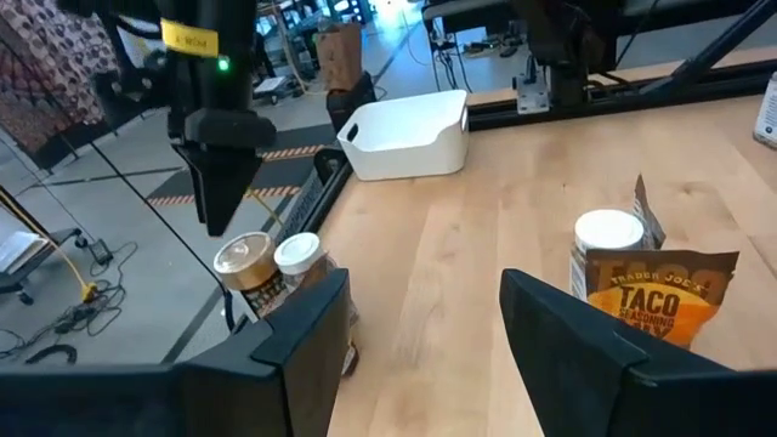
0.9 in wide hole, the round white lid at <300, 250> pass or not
No.
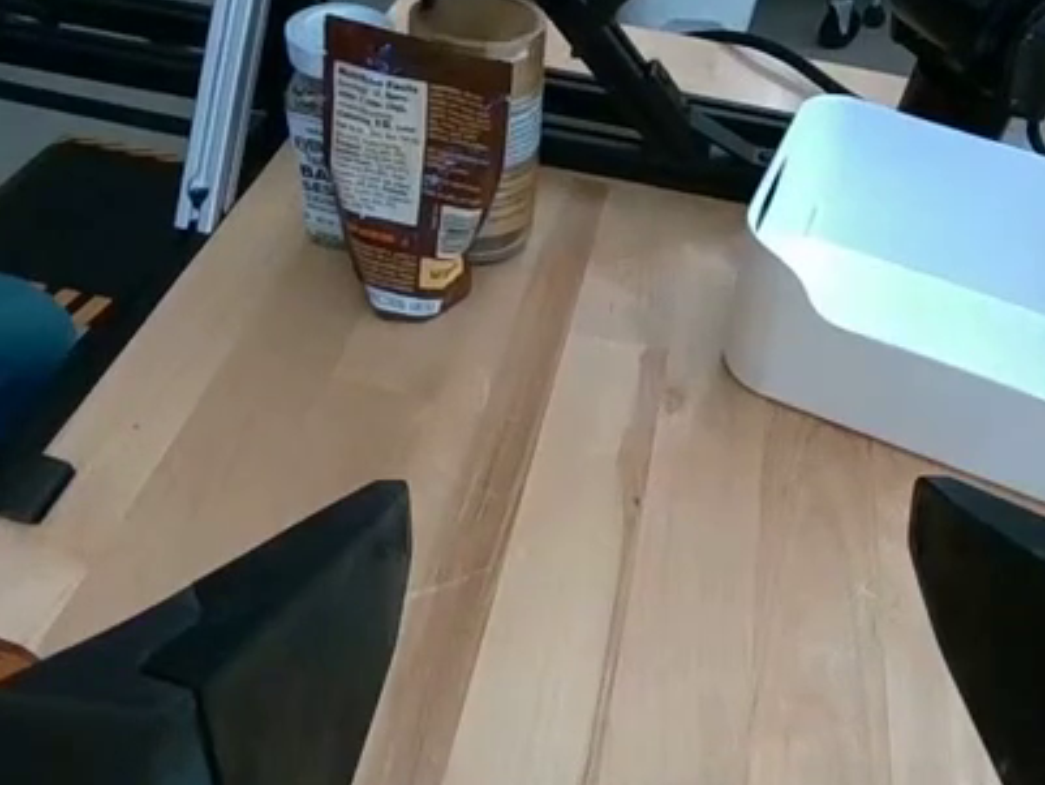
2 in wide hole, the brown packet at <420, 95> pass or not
No.
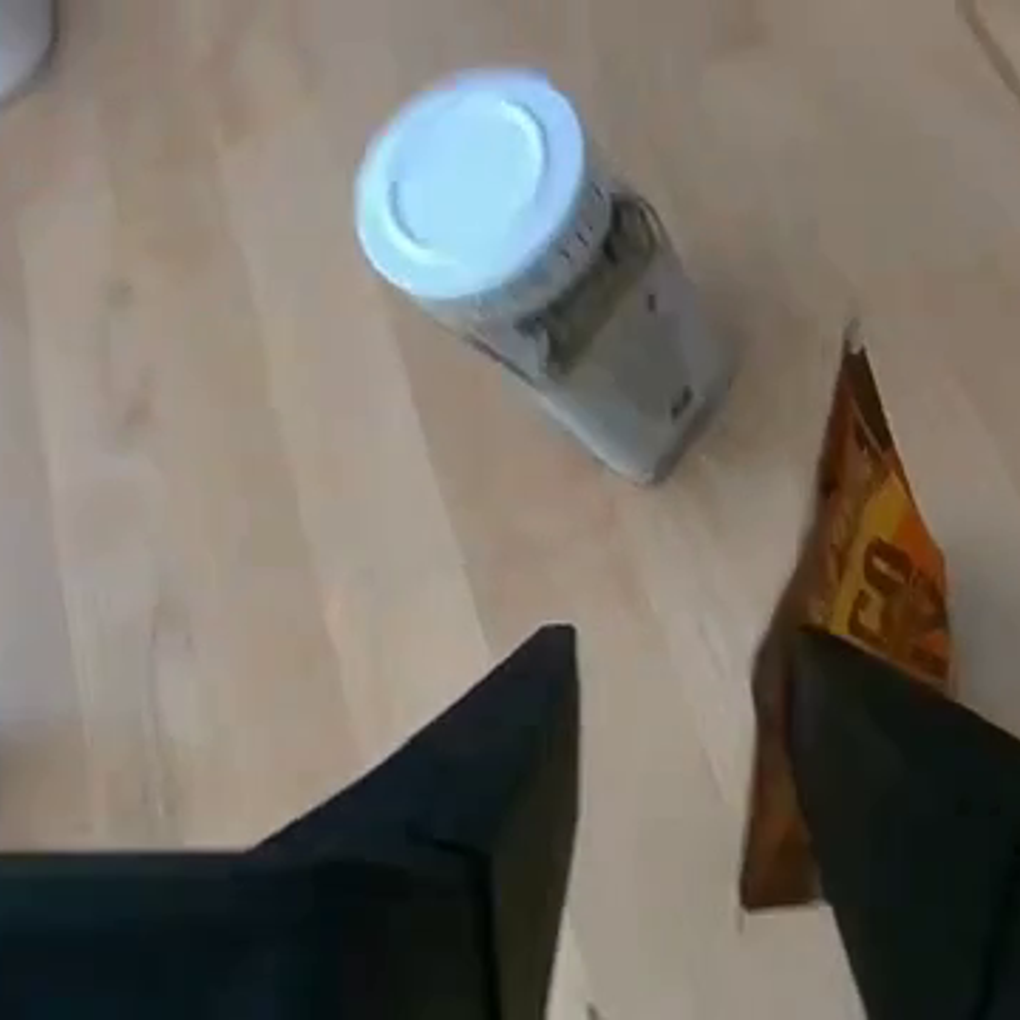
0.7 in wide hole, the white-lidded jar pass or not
No.
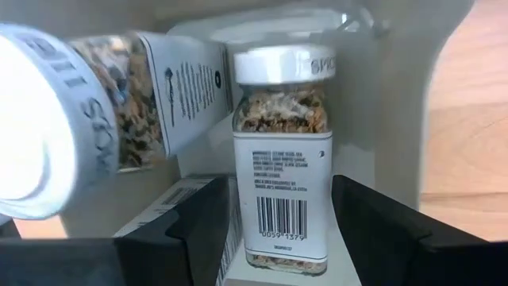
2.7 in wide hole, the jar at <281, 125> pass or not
Yes.
